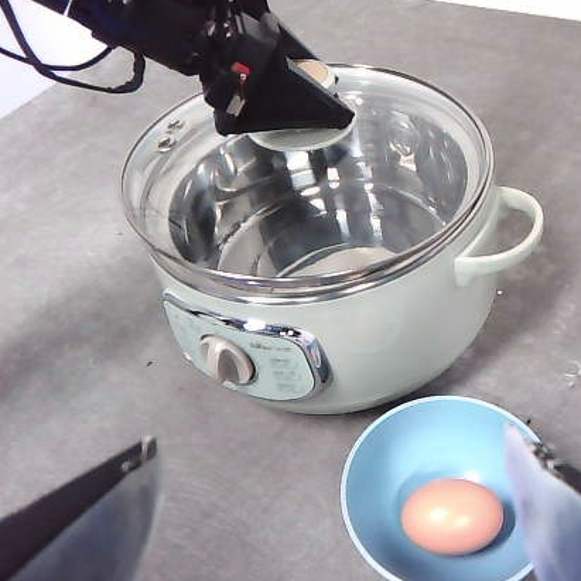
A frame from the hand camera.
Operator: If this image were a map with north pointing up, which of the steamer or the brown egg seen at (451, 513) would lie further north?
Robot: the steamer
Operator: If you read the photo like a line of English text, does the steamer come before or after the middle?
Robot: after
